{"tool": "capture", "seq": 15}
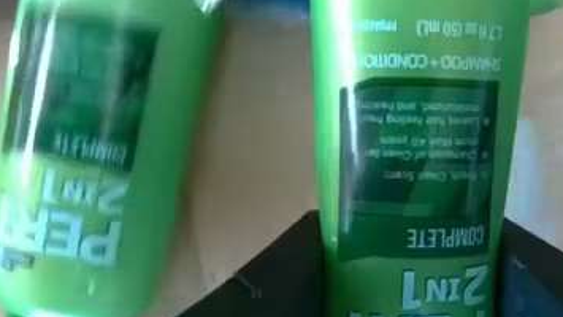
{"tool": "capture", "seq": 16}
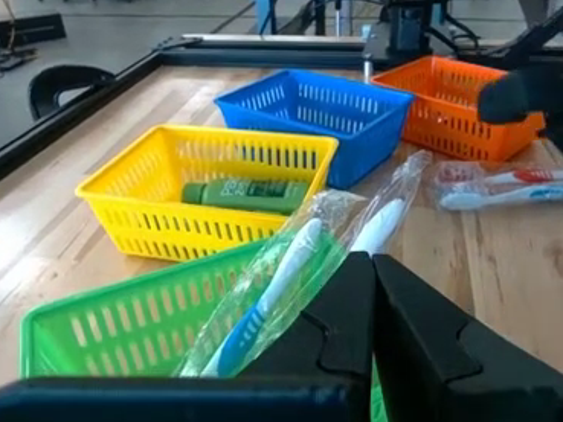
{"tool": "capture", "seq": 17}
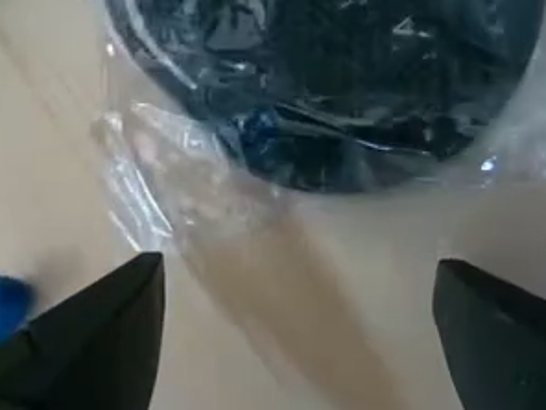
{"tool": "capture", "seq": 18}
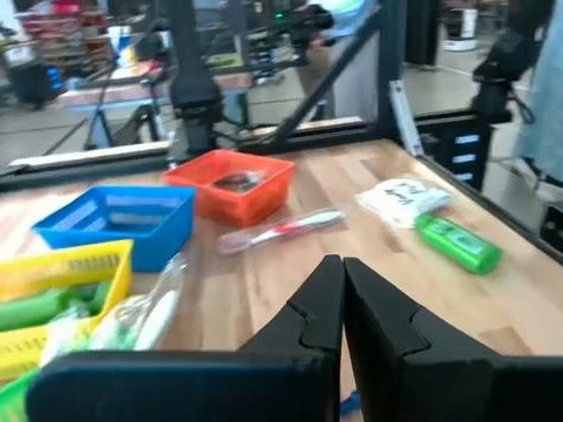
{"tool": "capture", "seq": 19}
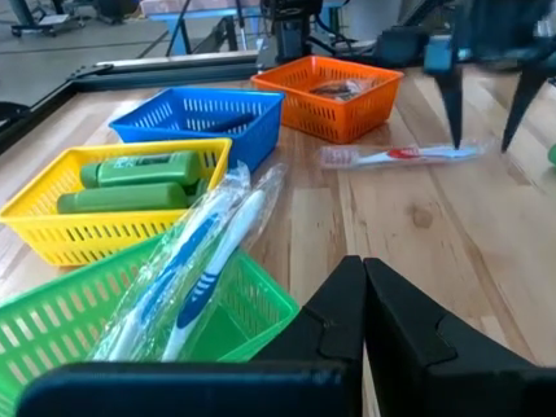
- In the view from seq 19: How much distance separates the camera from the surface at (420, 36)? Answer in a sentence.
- The surface at (420, 36) is at a depth of 335 mm.
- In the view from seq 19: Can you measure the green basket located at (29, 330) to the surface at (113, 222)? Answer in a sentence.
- The Euclidean distance from the green basket located at (29, 330) to the surface at (113, 222) measures 84 mm.
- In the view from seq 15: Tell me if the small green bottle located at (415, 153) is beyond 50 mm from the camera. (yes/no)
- yes
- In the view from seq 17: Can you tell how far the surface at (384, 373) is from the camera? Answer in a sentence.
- The surface at (384, 373) has a depth from the camera of 105 mm.
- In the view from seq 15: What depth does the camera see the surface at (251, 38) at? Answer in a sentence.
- As far as I can tell, the surface at (251, 38) is 115 mm from the camera.
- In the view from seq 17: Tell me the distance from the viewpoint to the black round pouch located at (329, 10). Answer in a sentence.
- The black round pouch located at (329, 10) sits 105 mm from the camera.
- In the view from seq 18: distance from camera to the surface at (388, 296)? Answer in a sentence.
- The range from the camera to the surface at (388, 296) is 76 mm.
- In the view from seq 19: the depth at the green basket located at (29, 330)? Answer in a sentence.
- The green basket located at (29, 330) appears at a camera distance of 241 mm.
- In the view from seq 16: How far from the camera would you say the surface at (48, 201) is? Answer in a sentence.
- The scene depth at the surface at (48, 201) is 426 mm.
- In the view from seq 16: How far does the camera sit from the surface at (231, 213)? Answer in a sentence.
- The distance from the camera to the surface at (231, 213) is 296 mm.
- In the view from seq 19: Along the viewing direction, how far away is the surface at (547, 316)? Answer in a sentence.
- Along the camera's viewing axis, the surface at (547, 316) is 238 mm out.
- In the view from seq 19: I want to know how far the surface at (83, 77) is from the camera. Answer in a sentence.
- The surface at (83, 77) has a depth from the camera of 722 mm.
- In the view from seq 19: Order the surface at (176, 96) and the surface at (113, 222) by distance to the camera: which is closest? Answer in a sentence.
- Out of the surface at (176, 96) and the surface at (113, 222), closest to the camera is the surface at (113, 222).
